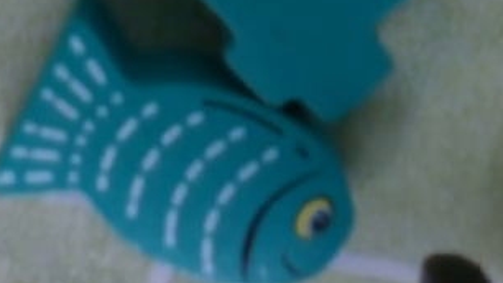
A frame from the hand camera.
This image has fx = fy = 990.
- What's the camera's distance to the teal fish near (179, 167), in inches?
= 5.2
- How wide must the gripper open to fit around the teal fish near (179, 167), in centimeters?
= 2.7
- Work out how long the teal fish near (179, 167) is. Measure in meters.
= 0.048
